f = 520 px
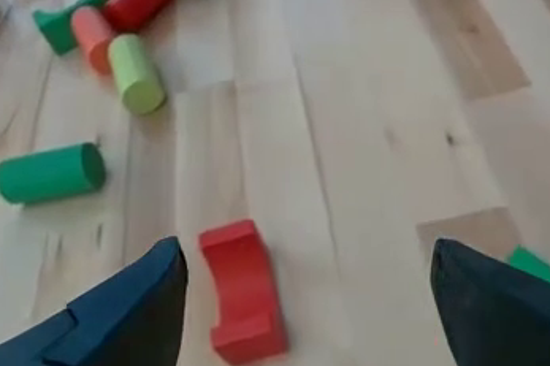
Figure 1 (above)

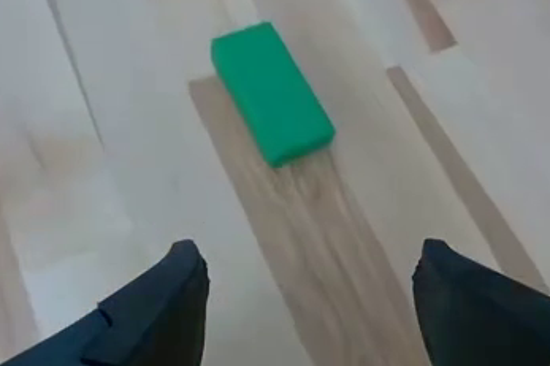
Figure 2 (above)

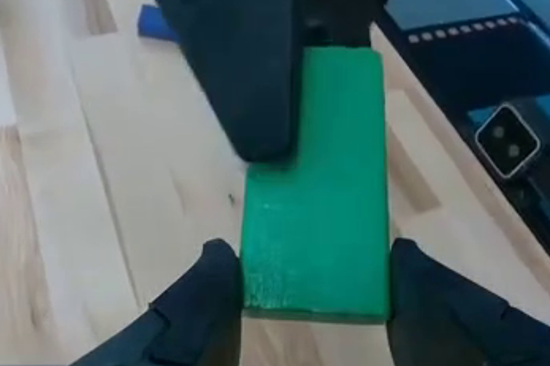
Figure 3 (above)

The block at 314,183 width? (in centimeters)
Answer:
2.8
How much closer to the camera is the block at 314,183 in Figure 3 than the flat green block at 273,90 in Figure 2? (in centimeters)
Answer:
11.1
